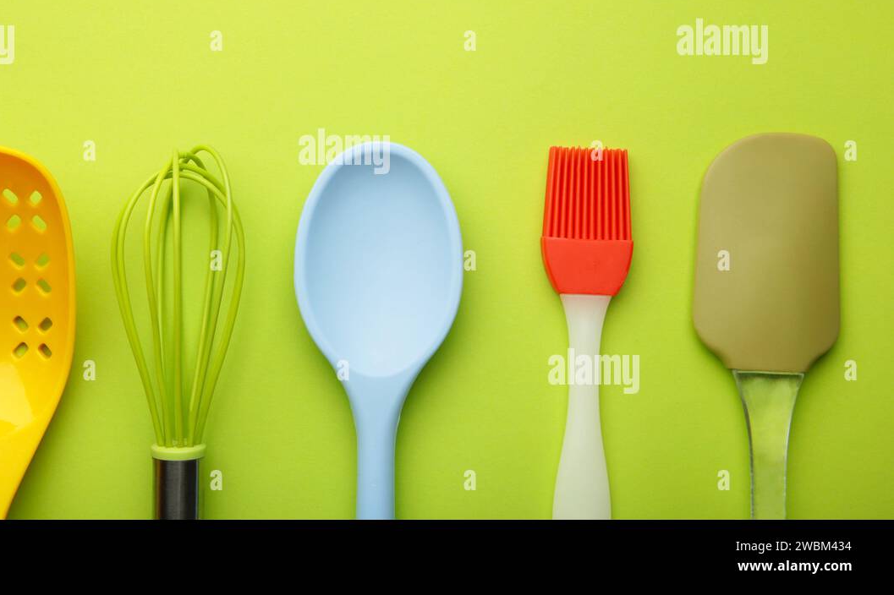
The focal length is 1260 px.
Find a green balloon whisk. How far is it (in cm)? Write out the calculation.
Location: (167, 317)
Edges: (174, 518), (187, 152)
Size in the image = sqrt((187 - 174)^2 + (518 - 152)^2) = 366 px
True size: about 14.1 cm
Depth = focal length * true size / size in the image = 1260 * 14.1 / 366 = 48.5 cm
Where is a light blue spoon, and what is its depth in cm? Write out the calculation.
Location: (377, 290)
Edges: (374, 517), (384, 141)
Size in the image = sqrt((384 - 374)^2 + (517 - 141)^2) = 376 px
True size: about 15.0 cm
Depth = focal length * true size / size in the image = 1260 * 15.0 / 376 = 50.3 cm
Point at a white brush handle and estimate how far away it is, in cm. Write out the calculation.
Location: (584, 420)
Edges: (582, 517), (586, 295)
Size in the image = sqrt((586 - 582)^2 + (517 - 295)^2) = 222 px
True size: about 8.7 cm
Depth = focal length * true size / size in the image = 1260 * 8.7 / 222 = 49.4 cm
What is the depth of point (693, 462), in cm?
50.4
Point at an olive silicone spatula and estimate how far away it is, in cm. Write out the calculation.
Location: (768, 285)
Edges: (765, 516), (774, 133)
Size in the image = sqrt((774 - 765)^2 + (516 - 133)^2) = 383 px
True size: about 15.2 cm
Depth = focal length * true size / size in the image = 1260 * 15.2 / 383 = 50.0 cm
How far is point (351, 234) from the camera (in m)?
0.51
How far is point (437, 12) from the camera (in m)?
0.51
